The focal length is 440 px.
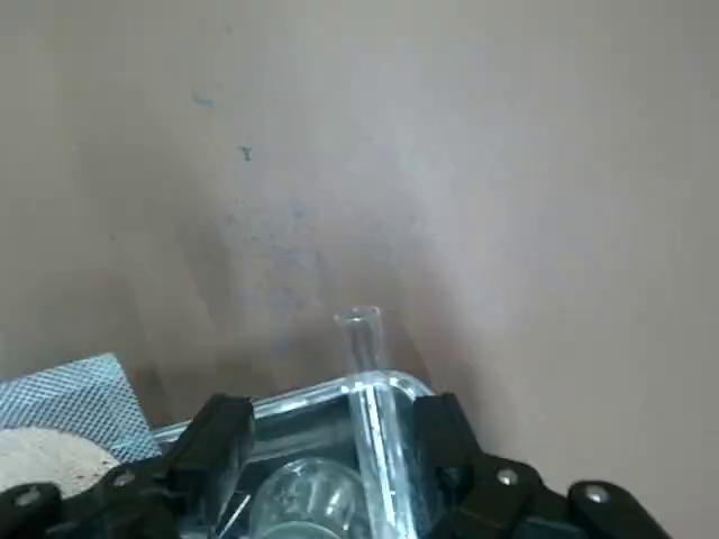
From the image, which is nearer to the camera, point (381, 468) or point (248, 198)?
point (381, 468)

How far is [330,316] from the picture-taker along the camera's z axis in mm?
208

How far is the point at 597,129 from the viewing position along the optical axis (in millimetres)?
201

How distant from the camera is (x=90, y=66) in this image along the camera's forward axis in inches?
8.40

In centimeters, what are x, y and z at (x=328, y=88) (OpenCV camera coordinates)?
(-1.6, -8.9, 20.8)

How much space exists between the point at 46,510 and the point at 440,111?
199 millimetres

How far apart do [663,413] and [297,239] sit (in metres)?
0.190

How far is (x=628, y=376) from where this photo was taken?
201 millimetres

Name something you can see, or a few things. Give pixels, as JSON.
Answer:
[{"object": "clear test tube", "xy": [367, 371]}]

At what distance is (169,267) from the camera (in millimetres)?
212

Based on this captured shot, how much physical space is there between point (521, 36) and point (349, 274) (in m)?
0.139

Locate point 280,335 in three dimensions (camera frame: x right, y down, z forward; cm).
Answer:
(-4.0, 2.9, 20.9)

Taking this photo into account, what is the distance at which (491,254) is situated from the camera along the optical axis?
0.669ft

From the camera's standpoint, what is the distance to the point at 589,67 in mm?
202

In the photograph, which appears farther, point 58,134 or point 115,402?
point 58,134

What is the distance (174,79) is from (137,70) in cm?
1.9

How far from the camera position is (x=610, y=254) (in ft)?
0.660
